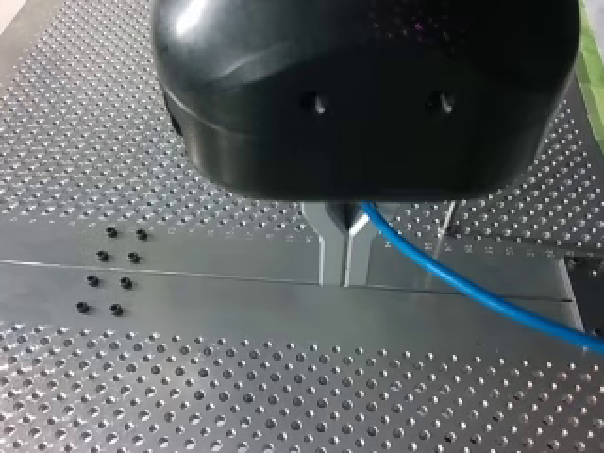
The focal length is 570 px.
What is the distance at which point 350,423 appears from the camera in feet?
1.472

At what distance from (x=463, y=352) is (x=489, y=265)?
0.106 m

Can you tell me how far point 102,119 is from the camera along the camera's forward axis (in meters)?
0.695

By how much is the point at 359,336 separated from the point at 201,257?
0.566 feet

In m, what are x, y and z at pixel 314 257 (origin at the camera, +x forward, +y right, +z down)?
(0.560, 0.012, 0.031)

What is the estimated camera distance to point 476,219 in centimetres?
59.8

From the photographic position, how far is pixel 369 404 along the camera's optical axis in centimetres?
46.2

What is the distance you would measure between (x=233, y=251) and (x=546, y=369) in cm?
30.2

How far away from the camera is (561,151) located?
673 mm

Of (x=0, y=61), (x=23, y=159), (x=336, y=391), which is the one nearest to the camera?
(x=336, y=391)

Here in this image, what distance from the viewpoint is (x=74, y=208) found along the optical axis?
1.959 ft

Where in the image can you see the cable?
(482,302)

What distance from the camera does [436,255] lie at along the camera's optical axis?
1.857 ft

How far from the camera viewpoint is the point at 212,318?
512 mm

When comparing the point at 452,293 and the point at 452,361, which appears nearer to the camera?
the point at 452,361

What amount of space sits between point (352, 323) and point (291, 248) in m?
0.103

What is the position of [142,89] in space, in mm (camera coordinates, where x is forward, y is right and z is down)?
(737, -203, -174)

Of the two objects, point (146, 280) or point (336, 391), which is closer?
point (336, 391)
